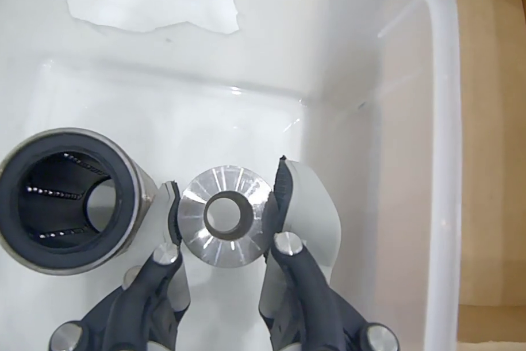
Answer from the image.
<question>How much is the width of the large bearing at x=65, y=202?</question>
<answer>5.1 centimetres</answer>
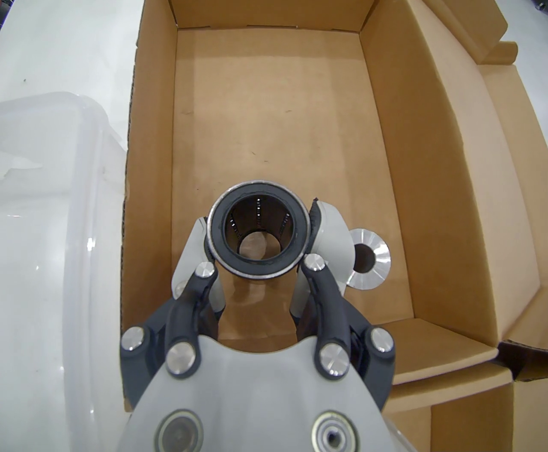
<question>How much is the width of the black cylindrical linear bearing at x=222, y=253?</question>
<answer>5.1 centimetres</answer>
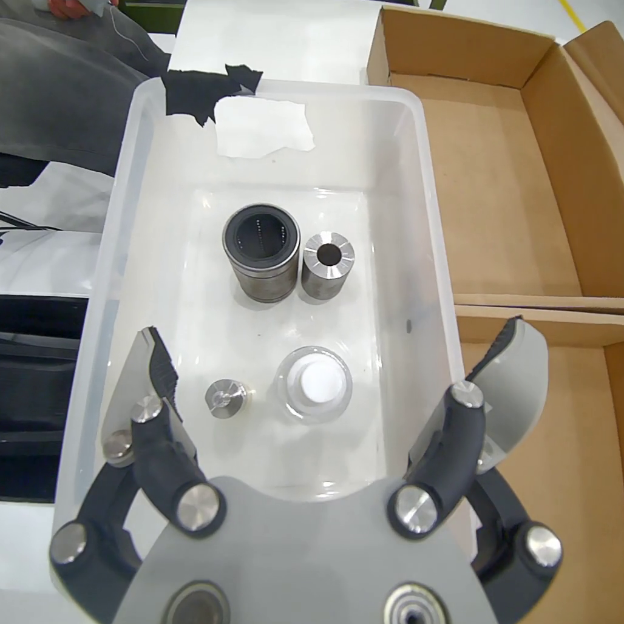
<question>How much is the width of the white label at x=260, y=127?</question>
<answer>4.4 centimetres</answer>
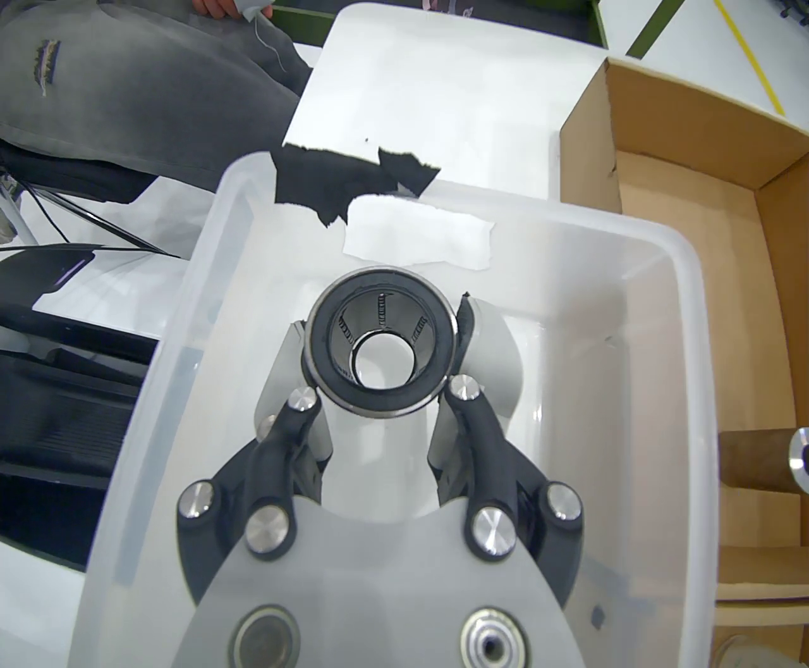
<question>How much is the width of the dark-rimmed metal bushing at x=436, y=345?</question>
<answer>5.1 centimetres</answer>
